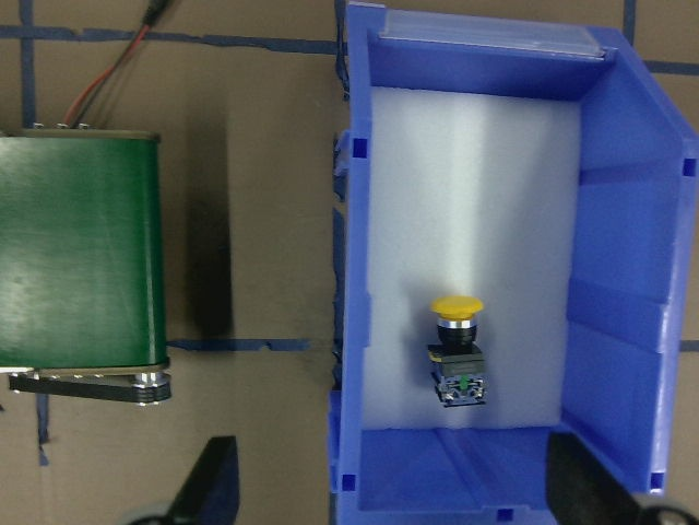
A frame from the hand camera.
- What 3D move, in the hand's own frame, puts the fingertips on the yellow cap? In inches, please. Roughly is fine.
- right: 2 in / up: 0 in / forward: 8 in
